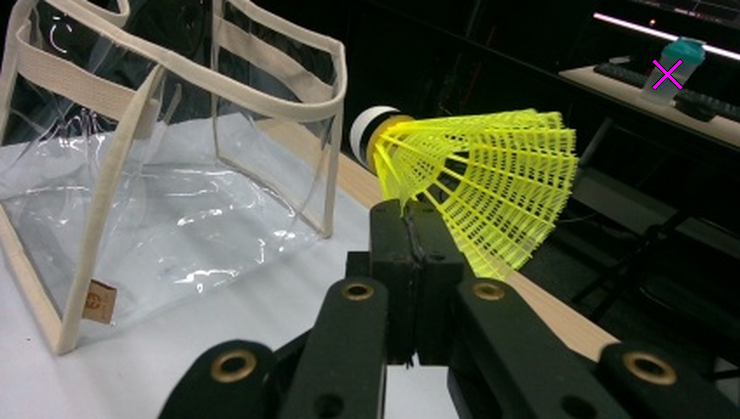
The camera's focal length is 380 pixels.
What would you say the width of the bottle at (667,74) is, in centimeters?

8.0 cm.

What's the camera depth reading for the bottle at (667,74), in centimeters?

91.8 cm.

